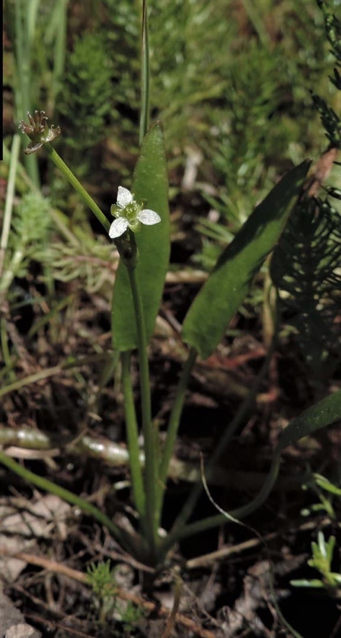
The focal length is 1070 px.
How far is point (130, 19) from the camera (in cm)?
28.7
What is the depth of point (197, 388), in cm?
27.9
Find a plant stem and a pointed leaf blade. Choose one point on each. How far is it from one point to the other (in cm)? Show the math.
Plant stem: at (145, 419), depth: about 22.0 cm
Pointed leaf blade: at (240, 264), depth: about 21.8 cm
Gap in the image plane: about 3.7 cm
Depth gap = 22.0 - 21.8 = 0.2 cm
Straight-line distance = sqrt(gap in the image plane^2 + depth gap^2) = sqrt(3.7^2 + 0.2^2) = 3.7 cm
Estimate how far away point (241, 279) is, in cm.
21.9
